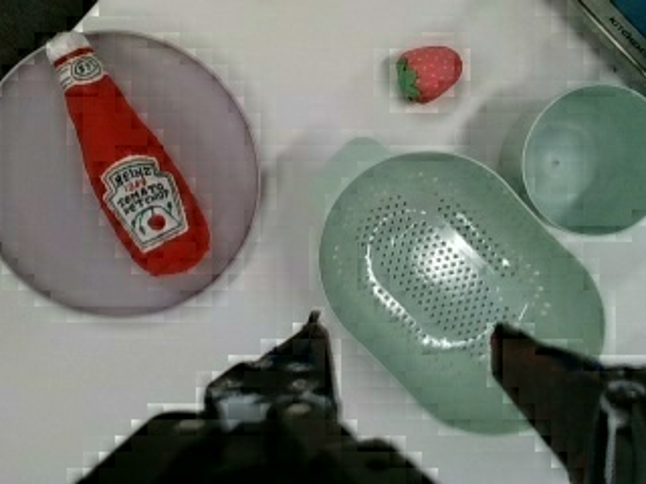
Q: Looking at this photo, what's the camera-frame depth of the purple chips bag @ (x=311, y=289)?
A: I can't find the purple chips bag in this picture.
